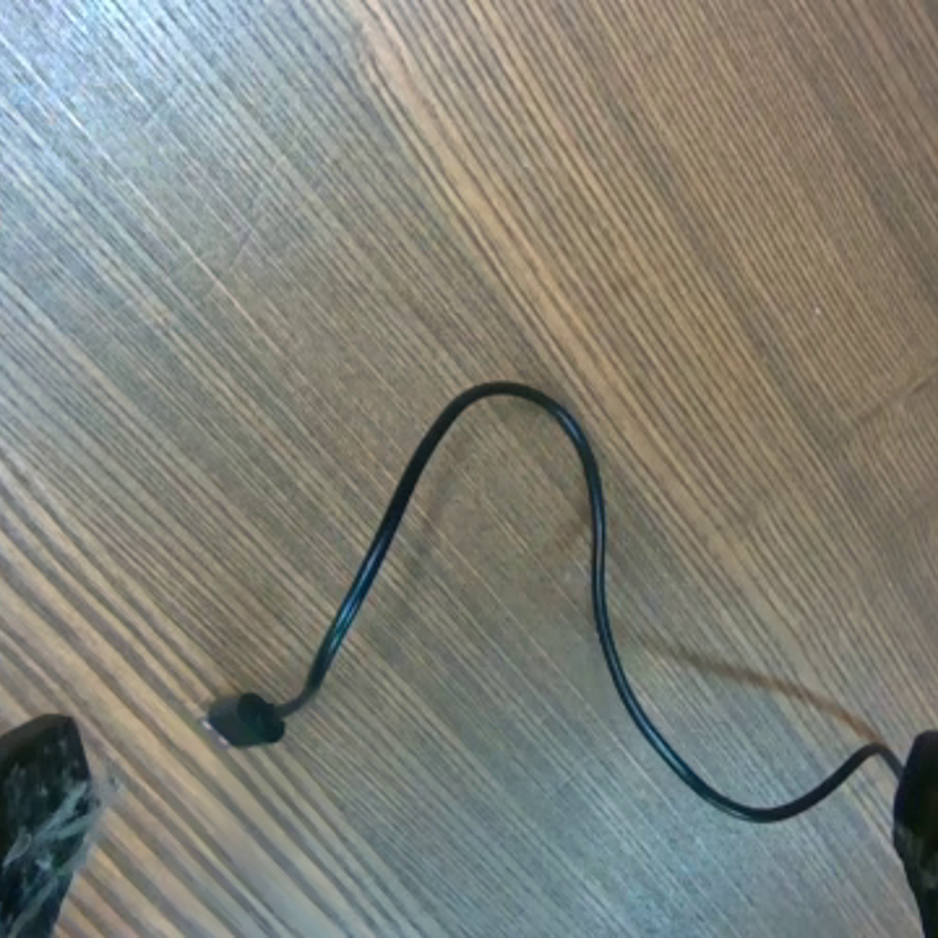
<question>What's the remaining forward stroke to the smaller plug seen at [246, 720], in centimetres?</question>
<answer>Roughly 10.1 centimetres.</answer>
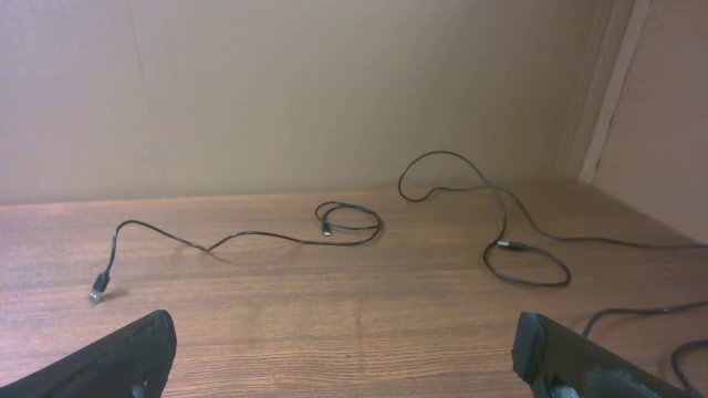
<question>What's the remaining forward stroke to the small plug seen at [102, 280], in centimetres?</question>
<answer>Roughly 23.6 centimetres.</answer>
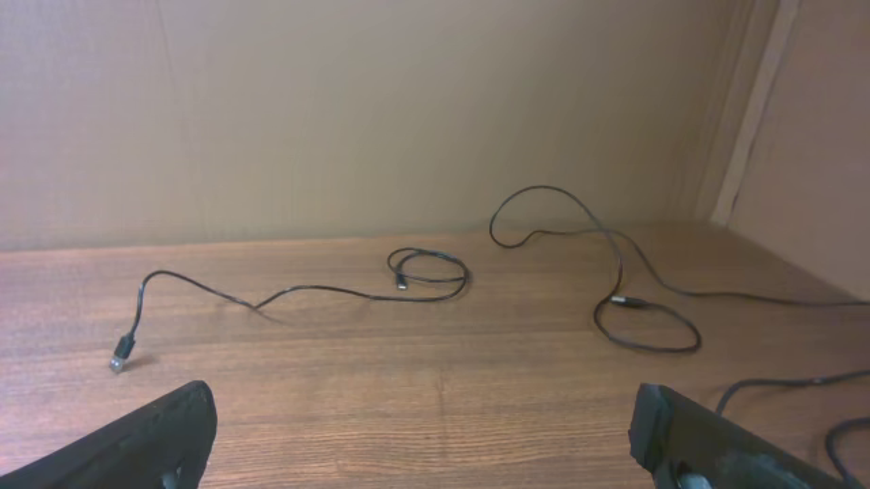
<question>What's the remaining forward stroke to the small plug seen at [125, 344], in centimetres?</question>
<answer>Roughly 23.6 centimetres.</answer>
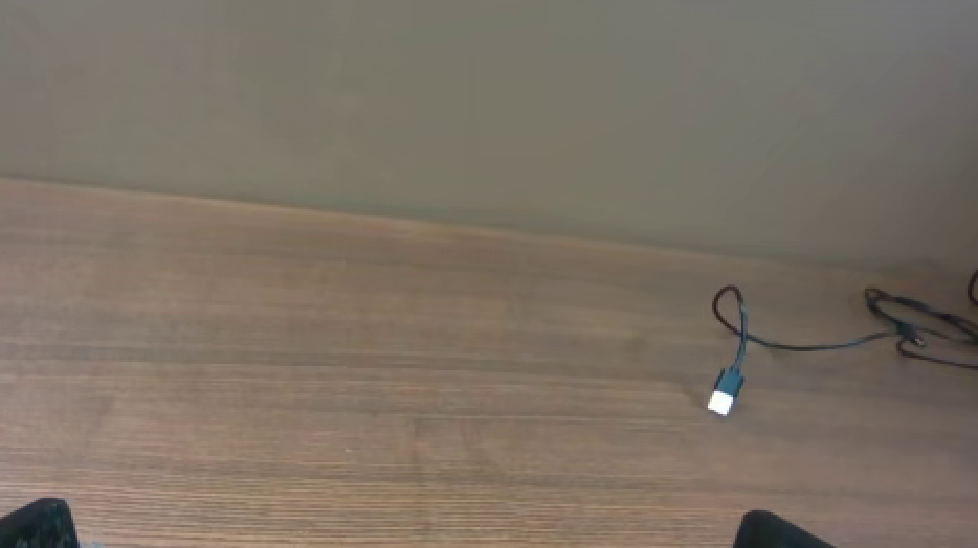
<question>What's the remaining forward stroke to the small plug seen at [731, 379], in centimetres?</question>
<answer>Roughly 31.3 centimetres.</answer>
